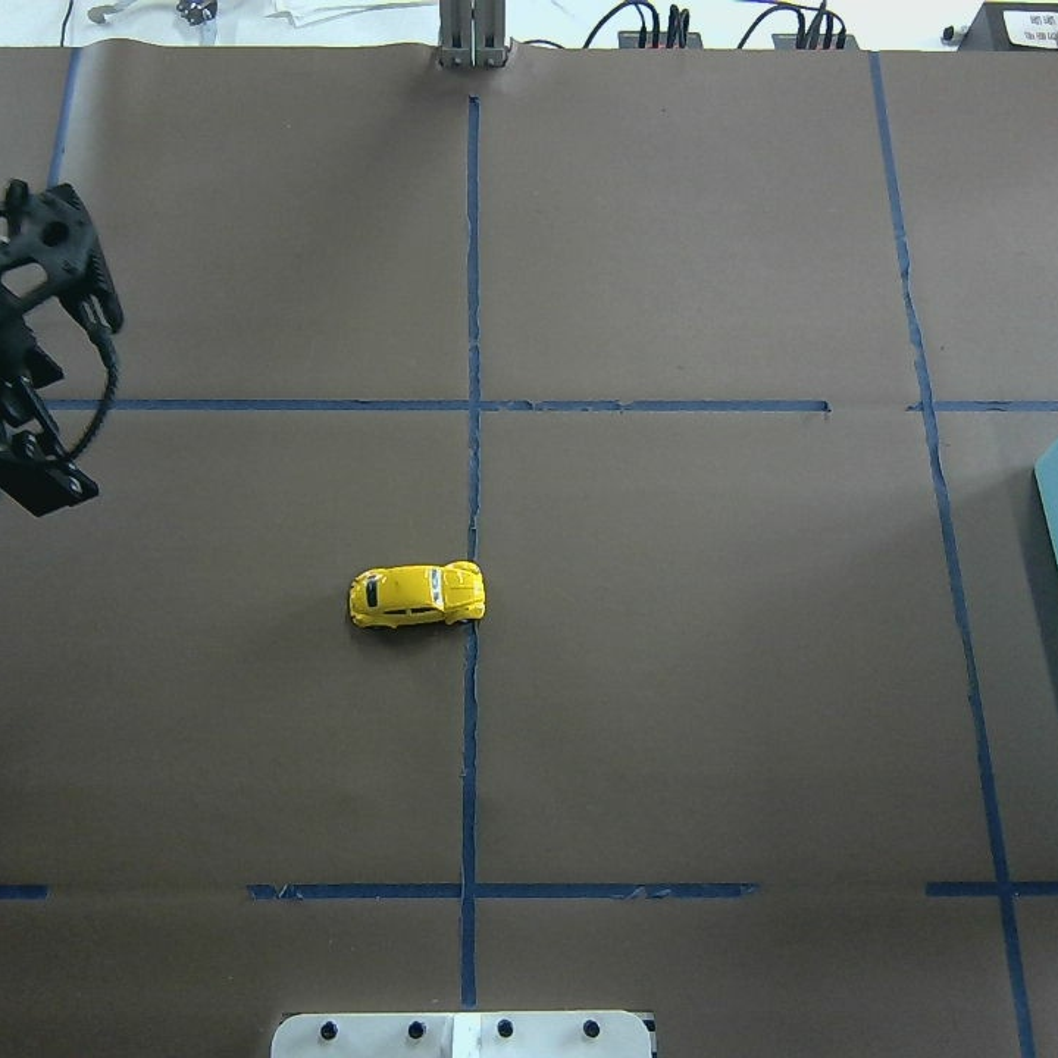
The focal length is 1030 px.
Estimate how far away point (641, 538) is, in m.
0.858
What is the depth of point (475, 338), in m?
0.925
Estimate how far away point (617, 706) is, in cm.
80.3
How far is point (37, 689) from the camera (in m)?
0.802
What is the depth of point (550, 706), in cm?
80.2
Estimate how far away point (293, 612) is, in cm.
82.8
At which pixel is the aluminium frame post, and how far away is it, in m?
(472, 34), 0.990 m
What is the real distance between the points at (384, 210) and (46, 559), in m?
0.438
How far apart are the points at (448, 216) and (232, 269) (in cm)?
20.7
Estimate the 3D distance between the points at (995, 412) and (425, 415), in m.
0.498
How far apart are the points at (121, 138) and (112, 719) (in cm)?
55.8
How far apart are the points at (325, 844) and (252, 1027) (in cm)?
13.1
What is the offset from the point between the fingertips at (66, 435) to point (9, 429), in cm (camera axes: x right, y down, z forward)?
1.4, 0.7, -10.9
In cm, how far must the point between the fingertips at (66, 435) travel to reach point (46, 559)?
21.1
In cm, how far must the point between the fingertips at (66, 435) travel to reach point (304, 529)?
22.8
